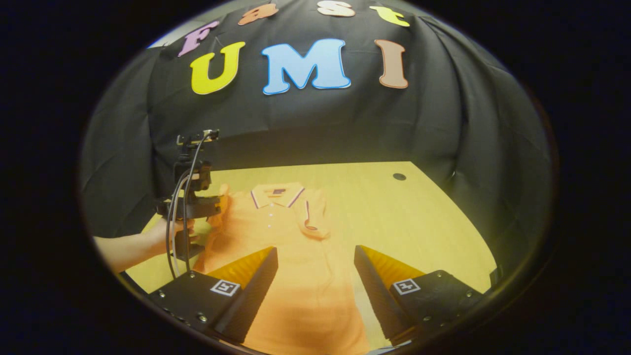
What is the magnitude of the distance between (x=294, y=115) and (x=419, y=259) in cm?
67.0

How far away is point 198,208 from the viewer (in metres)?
0.21

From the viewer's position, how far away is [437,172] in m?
0.67

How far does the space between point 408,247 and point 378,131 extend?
0.53m

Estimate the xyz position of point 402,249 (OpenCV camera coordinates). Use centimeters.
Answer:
(19.8, 17.7, 29.1)

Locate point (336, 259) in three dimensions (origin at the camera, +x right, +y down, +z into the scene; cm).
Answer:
(4.3, 18.4, 29.0)

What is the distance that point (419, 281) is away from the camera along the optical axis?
0.200 ft

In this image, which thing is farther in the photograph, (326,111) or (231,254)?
(326,111)

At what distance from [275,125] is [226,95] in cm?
29.6

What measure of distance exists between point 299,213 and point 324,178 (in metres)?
0.23

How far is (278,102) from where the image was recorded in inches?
21.32

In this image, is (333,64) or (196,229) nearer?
(196,229)

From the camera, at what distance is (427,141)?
613 mm

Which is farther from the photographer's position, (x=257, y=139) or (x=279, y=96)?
(x=257, y=139)

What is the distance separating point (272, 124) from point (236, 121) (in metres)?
0.17

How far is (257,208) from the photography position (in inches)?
17.20

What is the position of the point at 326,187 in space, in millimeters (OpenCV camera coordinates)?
(35, 20, 532)

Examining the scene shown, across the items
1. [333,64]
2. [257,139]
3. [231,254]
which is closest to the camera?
[231,254]

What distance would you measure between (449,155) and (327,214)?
30.69 inches

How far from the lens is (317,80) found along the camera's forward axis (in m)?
0.49

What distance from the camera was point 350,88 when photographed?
511 mm

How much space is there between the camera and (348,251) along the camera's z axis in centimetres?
30.8

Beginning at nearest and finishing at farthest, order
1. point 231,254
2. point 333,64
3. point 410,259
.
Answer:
point 410,259 → point 231,254 → point 333,64
